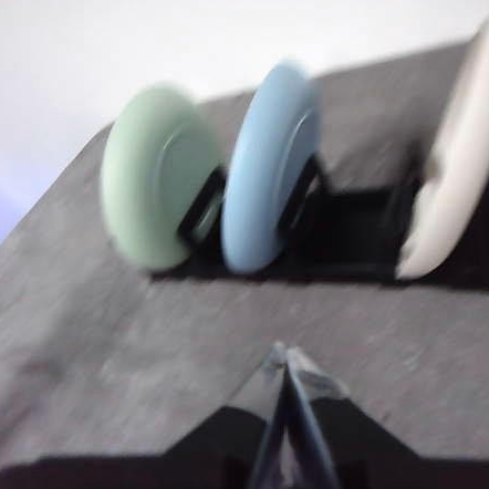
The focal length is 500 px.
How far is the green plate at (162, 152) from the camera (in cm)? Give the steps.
True span ≈ 17.2 cm
Edges: (126, 259), (184, 96)
Apparent span = √((184 − 126)² + (259 − 96)²) = 173 px
Distance from the camera = focal length × true span / apparent span = 500 × 17.2 / 173 = 49.7 cm
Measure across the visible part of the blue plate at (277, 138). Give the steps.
True span ≈ 17.7 cm
Edges: (233, 271), (302, 73)
Apparent span = √((302 − 233)² + (271 − 73)²) = 210 px
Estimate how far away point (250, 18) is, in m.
0.74
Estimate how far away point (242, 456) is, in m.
0.08
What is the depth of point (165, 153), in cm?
47.9
